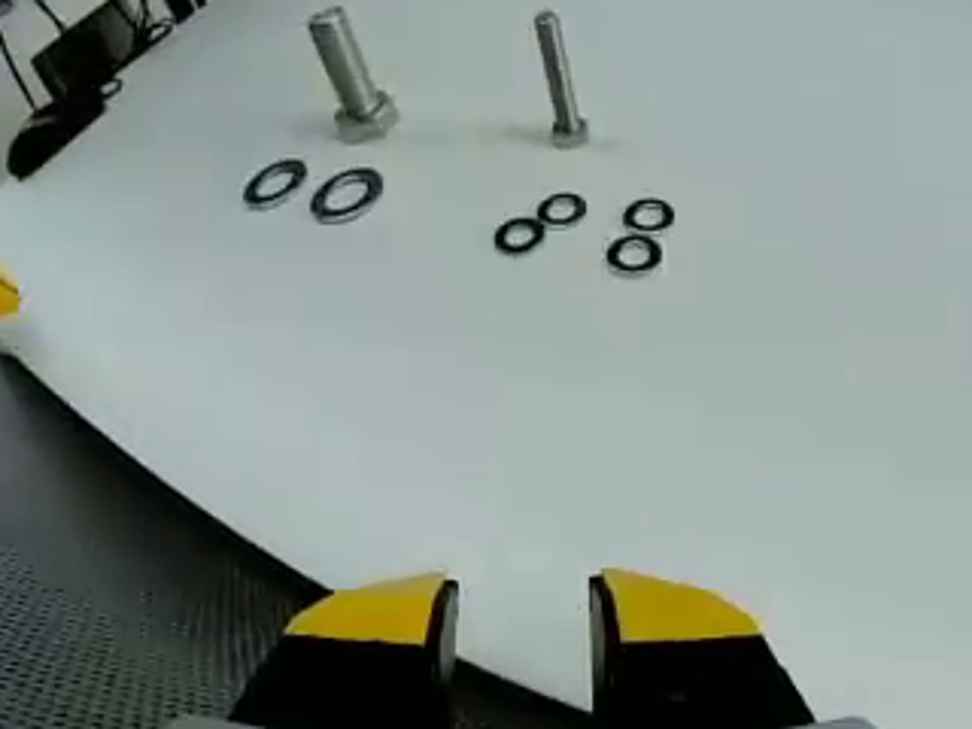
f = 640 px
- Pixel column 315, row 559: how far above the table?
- 0.0 cm
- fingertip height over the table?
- 3.2 cm
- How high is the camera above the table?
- 16.3 cm
